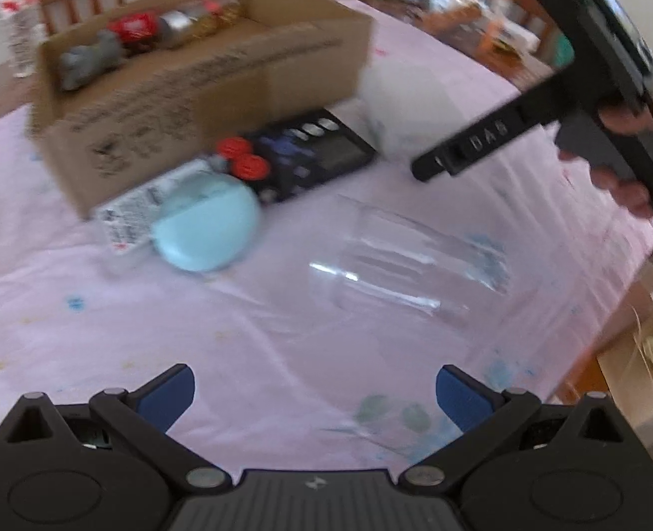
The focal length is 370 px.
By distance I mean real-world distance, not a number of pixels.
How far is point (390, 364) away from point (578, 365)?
0.391ft

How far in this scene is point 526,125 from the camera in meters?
0.155

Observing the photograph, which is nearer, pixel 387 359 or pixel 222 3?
pixel 387 359

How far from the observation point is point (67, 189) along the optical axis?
0.591ft

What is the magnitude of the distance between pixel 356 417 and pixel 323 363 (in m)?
0.030

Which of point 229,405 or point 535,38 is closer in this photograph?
point 229,405

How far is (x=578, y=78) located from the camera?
13.3 cm

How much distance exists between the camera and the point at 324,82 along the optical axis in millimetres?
255

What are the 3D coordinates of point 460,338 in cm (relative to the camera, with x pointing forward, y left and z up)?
(18.5, -7.1, -3.8)

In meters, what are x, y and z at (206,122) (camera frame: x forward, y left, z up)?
(0.219, 0.076, 0.093)

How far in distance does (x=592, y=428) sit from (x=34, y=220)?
0.316 m

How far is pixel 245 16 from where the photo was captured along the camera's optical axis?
37.3cm

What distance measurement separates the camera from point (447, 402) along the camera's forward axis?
121 mm

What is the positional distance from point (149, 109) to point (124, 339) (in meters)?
0.130

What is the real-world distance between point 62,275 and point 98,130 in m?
0.089

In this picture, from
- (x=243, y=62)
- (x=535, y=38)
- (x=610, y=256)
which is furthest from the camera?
(x=535, y=38)

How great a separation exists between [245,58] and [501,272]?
20.4 centimetres

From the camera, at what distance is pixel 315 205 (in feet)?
0.740

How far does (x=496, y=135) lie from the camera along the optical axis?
16.3cm

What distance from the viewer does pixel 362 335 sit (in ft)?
0.598

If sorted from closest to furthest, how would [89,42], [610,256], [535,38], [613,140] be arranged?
[613,140] < [610,256] < [89,42] < [535,38]

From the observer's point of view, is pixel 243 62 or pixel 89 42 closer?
pixel 243 62

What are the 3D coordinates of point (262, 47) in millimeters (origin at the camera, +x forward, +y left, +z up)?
(200, 38, 136)
